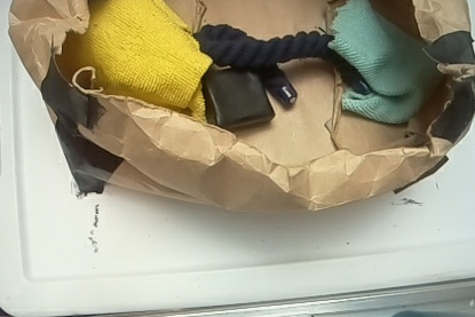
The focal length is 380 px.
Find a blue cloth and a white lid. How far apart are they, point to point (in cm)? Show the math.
Blue cloth: at (380, 61), depth ≈ 26.0 cm
White lid: at (254, 244), depth ≈ 27.4 cm
Gap across the image ≈ 15.7 cm
Depth gap = 27.4 - 26.0 = 1.4 cm
Distance = √(gap across the image² + depth gap²) = √(15.7² + 1.4²) = 15.8 cm
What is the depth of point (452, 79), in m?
0.18
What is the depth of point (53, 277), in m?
0.27
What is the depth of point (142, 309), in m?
0.27
